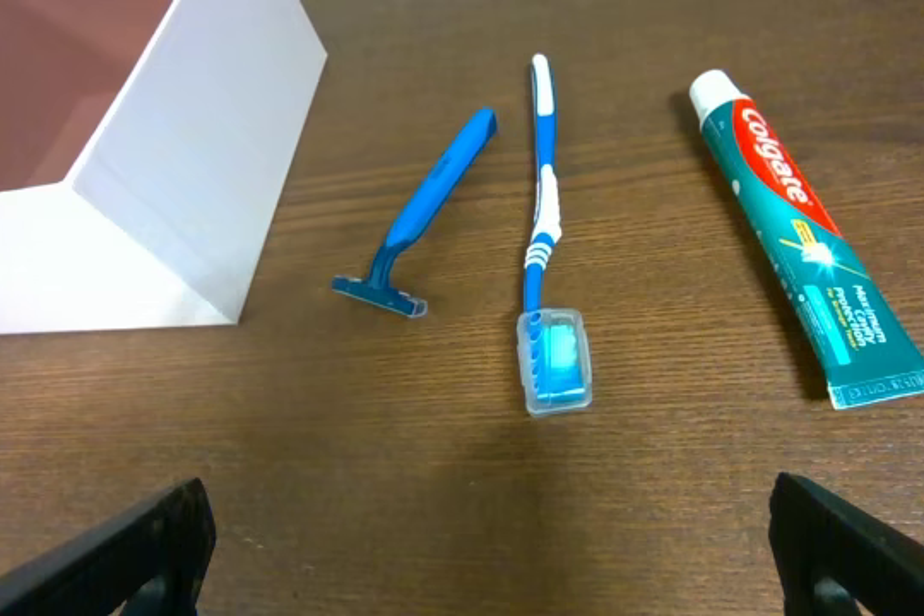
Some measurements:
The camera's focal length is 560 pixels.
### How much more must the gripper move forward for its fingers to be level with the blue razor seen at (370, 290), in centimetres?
14.0

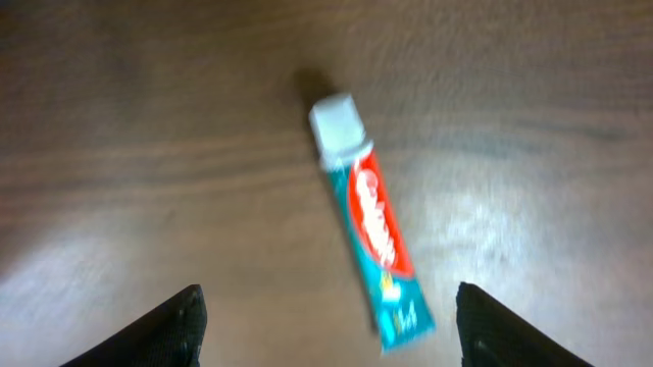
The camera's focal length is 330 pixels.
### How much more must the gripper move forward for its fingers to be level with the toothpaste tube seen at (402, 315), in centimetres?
5.6

